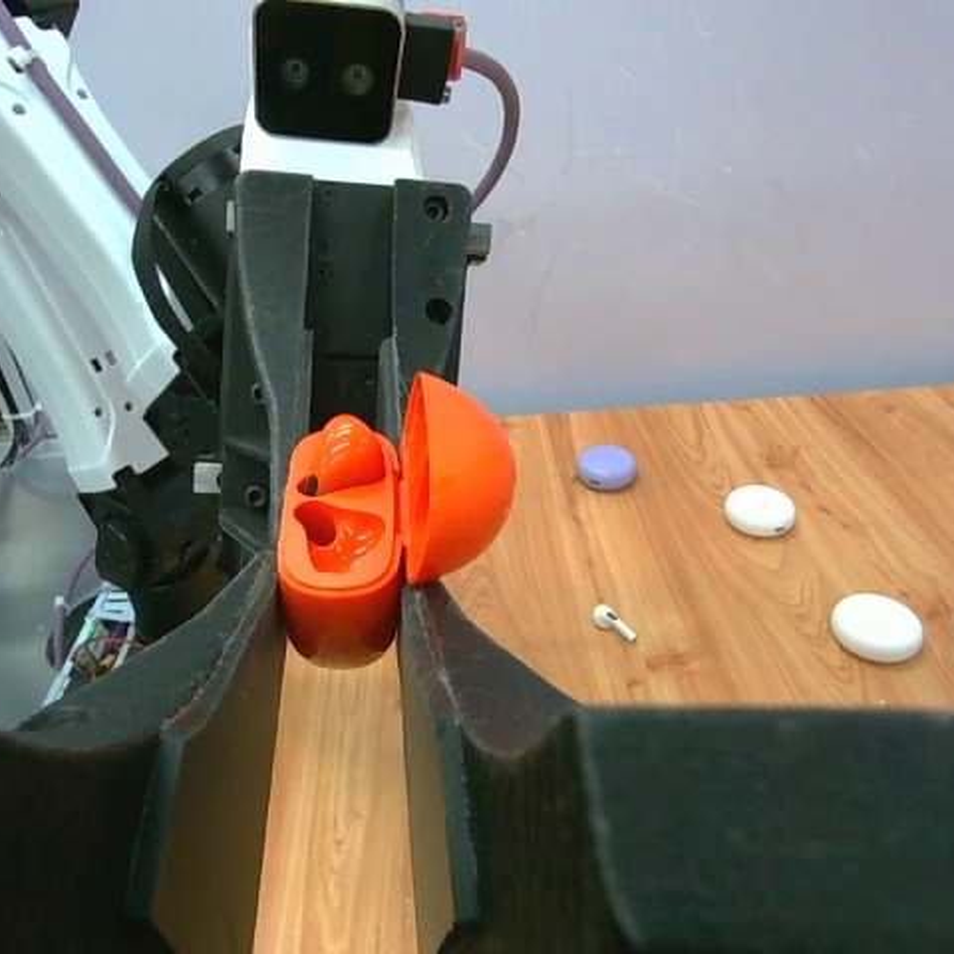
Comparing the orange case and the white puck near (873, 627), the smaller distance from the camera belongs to the orange case.
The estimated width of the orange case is 4.7 centimeters.
